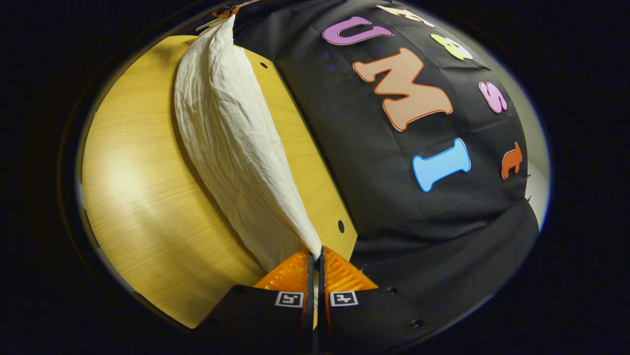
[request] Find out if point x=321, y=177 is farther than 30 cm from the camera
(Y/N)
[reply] Y.
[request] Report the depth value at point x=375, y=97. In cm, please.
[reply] 52.7 cm.
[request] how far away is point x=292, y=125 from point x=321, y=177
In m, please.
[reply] 0.254 m.
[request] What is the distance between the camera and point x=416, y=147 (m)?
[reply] 0.494 m.
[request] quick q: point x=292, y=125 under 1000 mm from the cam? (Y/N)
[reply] Y.
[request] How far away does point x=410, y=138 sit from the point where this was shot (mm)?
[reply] 500 mm.
